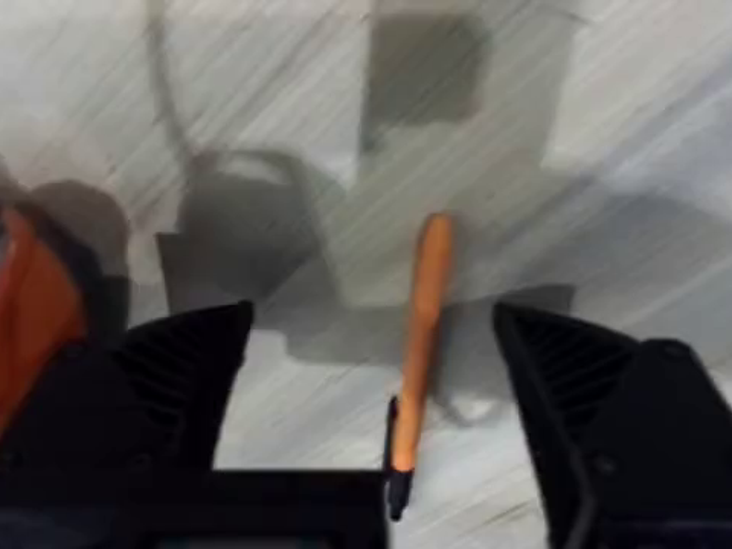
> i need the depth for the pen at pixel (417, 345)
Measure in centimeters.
Roughly 20.7 cm.
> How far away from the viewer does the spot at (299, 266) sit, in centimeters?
That's 20.4 cm.
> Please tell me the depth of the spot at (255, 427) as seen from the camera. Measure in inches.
I'd estimate 9.5 in.
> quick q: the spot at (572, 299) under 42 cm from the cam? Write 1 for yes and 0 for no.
1
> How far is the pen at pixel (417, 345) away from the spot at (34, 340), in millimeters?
About 128 mm.
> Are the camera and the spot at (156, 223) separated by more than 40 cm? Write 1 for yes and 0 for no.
0
